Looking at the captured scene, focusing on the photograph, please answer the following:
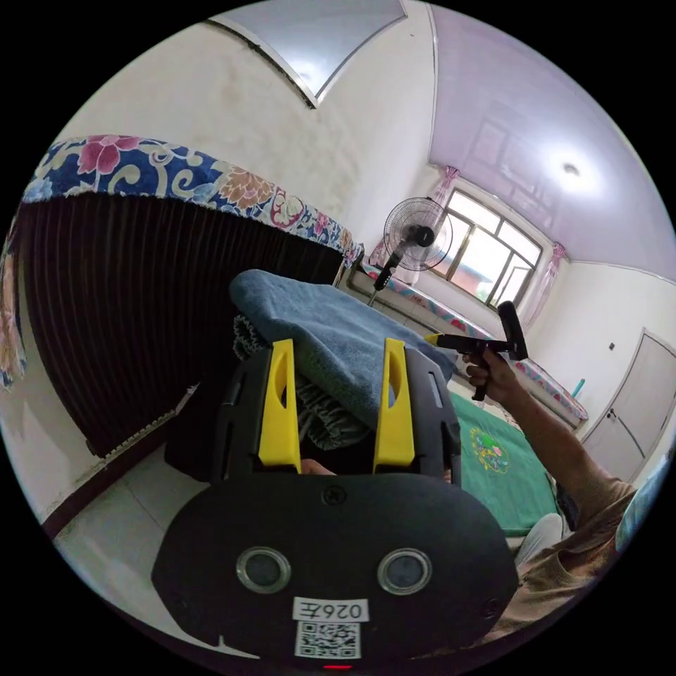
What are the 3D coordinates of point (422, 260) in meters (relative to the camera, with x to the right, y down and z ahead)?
(0.585, -0.602, 1.274)

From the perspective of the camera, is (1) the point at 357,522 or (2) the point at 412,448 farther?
(2) the point at 412,448

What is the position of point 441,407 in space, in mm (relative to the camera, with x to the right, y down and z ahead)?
(45, 27, 78)

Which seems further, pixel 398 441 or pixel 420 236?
pixel 420 236

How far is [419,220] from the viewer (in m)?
1.077

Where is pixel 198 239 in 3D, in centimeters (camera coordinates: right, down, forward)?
(-29.1, -21.8, 31.4)

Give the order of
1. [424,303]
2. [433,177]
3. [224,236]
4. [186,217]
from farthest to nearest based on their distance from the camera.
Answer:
[433,177] → [424,303] → [224,236] → [186,217]

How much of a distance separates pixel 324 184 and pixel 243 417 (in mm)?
1090

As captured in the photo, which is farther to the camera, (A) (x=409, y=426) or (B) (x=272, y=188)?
(B) (x=272, y=188)

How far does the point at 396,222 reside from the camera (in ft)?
3.621

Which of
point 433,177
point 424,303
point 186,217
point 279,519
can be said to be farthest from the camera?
point 433,177

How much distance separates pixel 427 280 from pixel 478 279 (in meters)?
1.006

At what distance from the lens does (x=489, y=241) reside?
2.609 metres

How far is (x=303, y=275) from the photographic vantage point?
2.857 feet

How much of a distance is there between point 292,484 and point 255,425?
31 millimetres

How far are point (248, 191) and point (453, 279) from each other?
3.662m

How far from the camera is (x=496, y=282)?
2860 mm

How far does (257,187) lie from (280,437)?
538mm

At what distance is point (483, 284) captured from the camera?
296.6cm

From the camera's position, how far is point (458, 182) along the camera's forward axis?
2328 millimetres

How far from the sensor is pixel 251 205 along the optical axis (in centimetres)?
38.0

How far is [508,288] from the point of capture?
281.6 centimetres

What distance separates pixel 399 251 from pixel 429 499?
144.7 centimetres
